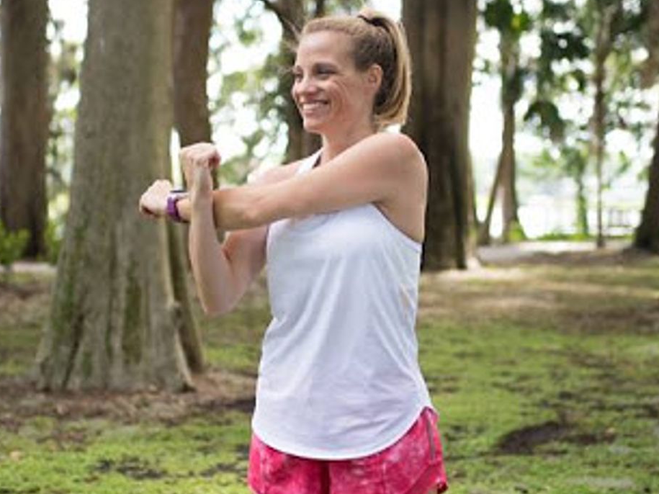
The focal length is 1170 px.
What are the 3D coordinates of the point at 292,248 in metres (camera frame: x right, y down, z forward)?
(-0.08, 0.00, 2.39)

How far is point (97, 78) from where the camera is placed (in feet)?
23.3

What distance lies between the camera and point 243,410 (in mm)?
6872

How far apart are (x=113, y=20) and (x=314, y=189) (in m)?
5.11

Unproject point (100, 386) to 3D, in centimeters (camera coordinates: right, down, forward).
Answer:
(-140, 85, 711)

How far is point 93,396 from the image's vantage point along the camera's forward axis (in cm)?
701

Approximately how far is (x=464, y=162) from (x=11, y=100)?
6.68 m

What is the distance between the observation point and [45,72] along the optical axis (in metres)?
17.5

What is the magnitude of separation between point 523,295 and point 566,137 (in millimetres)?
20438

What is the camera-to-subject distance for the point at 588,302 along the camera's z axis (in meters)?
13.5

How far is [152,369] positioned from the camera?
23.6 feet

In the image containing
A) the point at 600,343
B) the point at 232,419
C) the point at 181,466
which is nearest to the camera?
the point at 181,466

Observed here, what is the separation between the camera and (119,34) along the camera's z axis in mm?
7086

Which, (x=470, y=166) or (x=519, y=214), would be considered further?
(x=519, y=214)

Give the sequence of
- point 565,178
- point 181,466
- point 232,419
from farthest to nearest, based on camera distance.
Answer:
point 565,178
point 232,419
point 181,466

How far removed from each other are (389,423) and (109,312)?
5.08 m

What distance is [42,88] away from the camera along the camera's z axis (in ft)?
56.7

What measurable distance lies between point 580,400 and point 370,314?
202 inches

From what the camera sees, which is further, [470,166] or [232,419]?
[470,166]

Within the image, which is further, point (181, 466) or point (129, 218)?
point (129, 218)

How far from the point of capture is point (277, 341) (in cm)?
240

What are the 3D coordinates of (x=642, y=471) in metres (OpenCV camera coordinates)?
(1.42, 1.02, 5.31)

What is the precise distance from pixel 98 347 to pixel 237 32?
24365 mm
